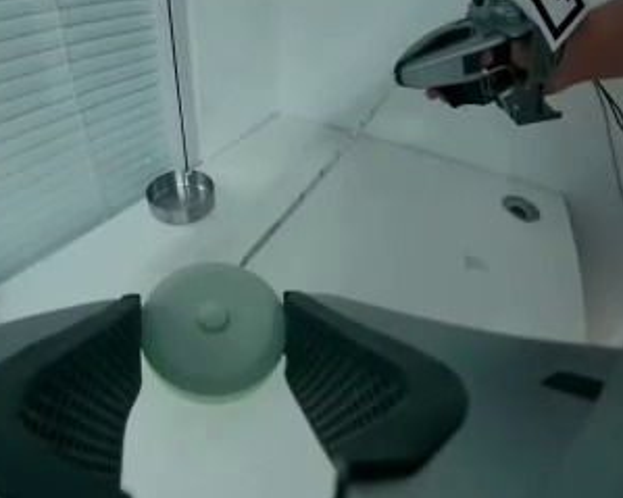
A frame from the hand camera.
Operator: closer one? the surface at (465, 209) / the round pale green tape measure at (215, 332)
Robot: round pale green tape measure at (215, 332)
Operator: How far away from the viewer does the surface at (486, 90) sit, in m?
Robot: 0.320
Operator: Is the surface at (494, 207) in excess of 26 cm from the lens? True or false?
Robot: True
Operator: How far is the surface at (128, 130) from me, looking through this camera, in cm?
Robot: 39.0
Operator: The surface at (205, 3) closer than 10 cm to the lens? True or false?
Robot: False
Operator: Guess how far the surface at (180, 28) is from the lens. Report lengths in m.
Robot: 0.344
